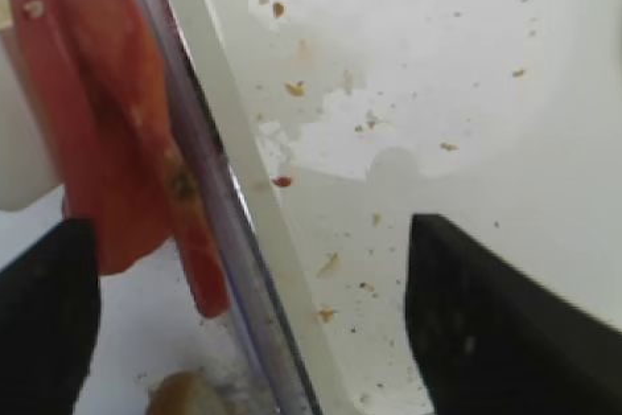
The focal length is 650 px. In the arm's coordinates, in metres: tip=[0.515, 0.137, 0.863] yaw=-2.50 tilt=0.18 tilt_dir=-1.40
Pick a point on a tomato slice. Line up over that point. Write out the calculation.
Tomato slice: at (91, 54)
Going straight down, the gripper lands at: (229, 148)
Offset right in the image ≈ -0.032 m
Offset up in the image ≈ 0.035 m
Image right, in the arm's axes = (cos(yaw), sin(yaw)) = (cos(-2.50), sin(-2.50)) = (-0.801, -0.598)
Image up, in the arm's axes = (-sin(yaw), cos(yaw)) = (0.598, -0.801)
Move = offset right × image right + offset up × image up = -0.032 × (-0.801, -0.598) + 0.035 × (0.598, -0.801) = (0.047, -0.009) m
Goal = tip + move = (0.515, 0.137) + (0.047, -0.009) = (0.562, 0.128) m
Distance to move = √(0.047² + (-0.009)²) = 0.048 m
Lined up already (within 0.02 m)? 0.048 ≥ 0.02, so no
